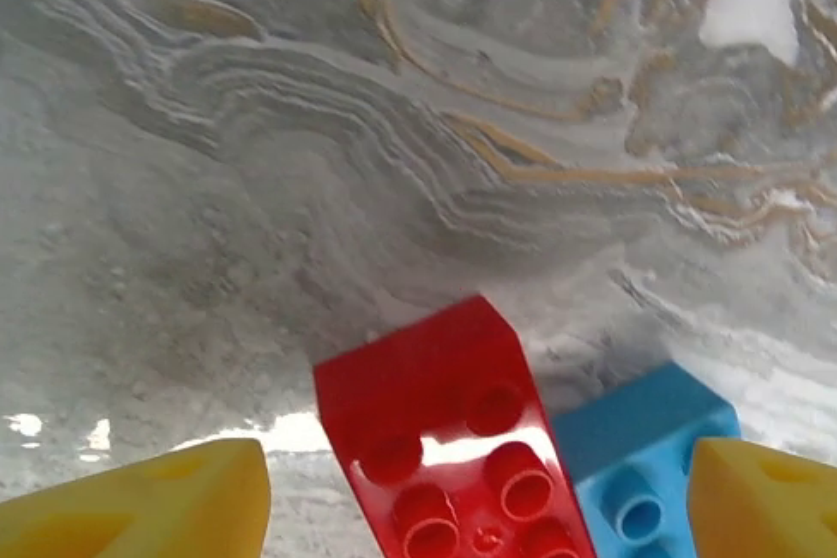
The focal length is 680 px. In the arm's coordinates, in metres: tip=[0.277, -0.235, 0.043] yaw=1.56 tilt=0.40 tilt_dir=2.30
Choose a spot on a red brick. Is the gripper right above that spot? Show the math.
Red brick: pixel (460, 469)
Going straight down, the gripper lands at: (459, 445)
Error right in the picture ≈ 0.000 m
Error up in the picture ≈ -0.004 m
Picture right, in the arm's axes = (cos(yaw), sin(yaw)) = (cos(1.56), sin(1.56)) = (0.011, 1.000)
Picture up, in the arm's axes = (-sin(yaw), cos(yaw)) = (-1.000, 0.011)
Move = error right * picture right + error up * picture up = 0.000 * (0.011, 1.000) + (-0.004) * (-1.000, 0.011) = (0.004, 0.000) m
New position = tip + move = (0.277, -0.235) + (0.004, 0.000) = (0.281, -0.235) m
Length of the move = sqrt(0.004^2 + 0.000^2) = 0.004 m
Lined up (within 0.02 m)? 0.004 < 0.02, so yes
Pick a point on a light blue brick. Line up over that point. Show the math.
Light blue brick: pixel (640, 469)
Going straight down, the gripper lands at: (459, 445)
Error right in the picture ≈ 0.032 m
Error up in the picture ≈ -0.010 m
Picture right, in the arm's axes = (cos(yaw), sin(yaw)) = (cos(1.56), sin(1.56)) = (0.011, 1.000)
Picture up, in the arm's axes = (-sin(yaw), cos(yaw)) = (-1.000, 0.011)
Move = error right * picture right + error up * picture up = 0.032 * (0.011, 1.000) + (-0.010) * (-1.000, 0.011) = (0.010, 0.032) m
New position = tip + move = (0.277, -0.235) + (0.010, 0.032) = (0.287, -0.203) m
Length of the move = sqrt(0.010^2 + 0.032^2) = 0.034 m
Lined up already (within 0.02 m)? 0.034 >= 0.02, so no
